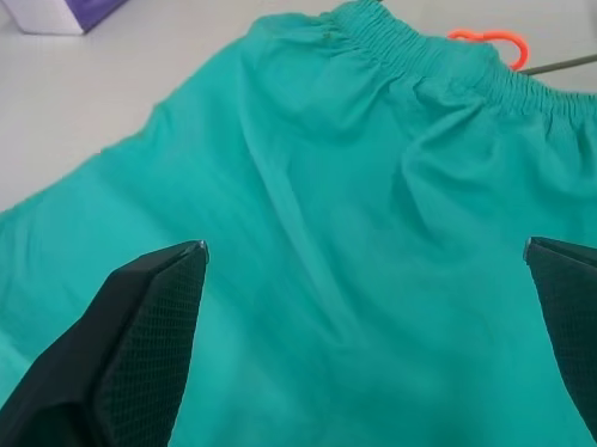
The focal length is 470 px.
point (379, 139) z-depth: 235 millimetres
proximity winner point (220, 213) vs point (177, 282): Point (177, 282)
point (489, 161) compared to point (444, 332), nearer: Point (444, 332)
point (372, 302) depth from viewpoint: 188 millimetres
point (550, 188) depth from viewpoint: 190 millimetres
